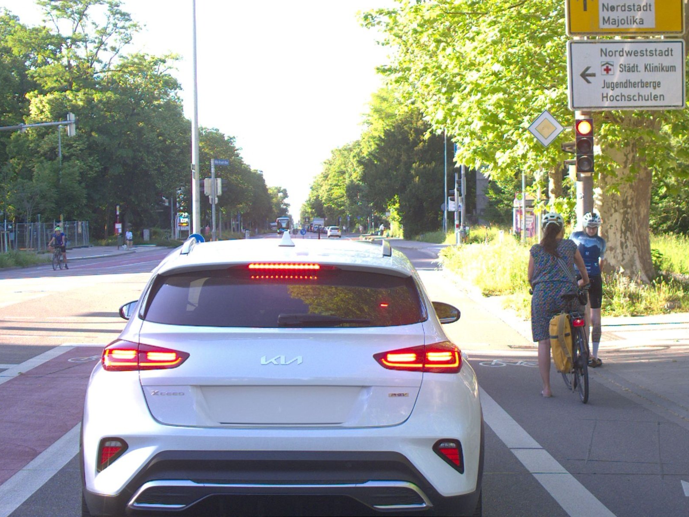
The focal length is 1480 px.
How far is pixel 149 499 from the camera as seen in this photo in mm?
6127

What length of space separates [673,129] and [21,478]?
18.9 meters

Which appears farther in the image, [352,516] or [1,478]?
[1,478]

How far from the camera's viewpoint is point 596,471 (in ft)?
31.5

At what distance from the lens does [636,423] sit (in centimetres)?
1196

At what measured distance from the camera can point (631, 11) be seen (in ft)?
72.7

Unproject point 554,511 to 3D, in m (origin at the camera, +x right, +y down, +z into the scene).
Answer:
(1.17, 1.40, 8.21)

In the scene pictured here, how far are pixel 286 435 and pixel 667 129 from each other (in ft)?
68.2

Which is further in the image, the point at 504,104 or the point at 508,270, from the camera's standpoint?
the point at 508,270

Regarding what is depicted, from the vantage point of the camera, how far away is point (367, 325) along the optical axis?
628 centimetres

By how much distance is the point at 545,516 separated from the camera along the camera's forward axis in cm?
812

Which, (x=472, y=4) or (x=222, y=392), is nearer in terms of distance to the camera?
(x=222, y=392)

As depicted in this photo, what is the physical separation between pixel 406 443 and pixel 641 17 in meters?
17.1

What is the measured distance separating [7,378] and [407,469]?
31.6ft

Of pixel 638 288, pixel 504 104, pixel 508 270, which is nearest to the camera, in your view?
pixel 504 104

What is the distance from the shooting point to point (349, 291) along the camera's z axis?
6.53 metres

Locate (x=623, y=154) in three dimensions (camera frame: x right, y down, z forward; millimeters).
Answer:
(4855, -1801, 25601)

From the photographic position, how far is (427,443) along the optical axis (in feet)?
20.3

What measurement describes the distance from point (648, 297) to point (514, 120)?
3.82 metres

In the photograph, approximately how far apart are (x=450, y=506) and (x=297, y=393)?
0.78 m

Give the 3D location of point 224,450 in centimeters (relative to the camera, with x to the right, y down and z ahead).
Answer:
(-49, 79, 609)

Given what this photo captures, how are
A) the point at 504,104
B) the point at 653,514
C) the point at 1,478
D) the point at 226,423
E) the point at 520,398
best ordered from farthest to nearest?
the point at 504,104 → the point at 520,398 → the point at 1,478 → the point at 653,514 → the point at 226,423

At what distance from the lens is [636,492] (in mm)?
8897
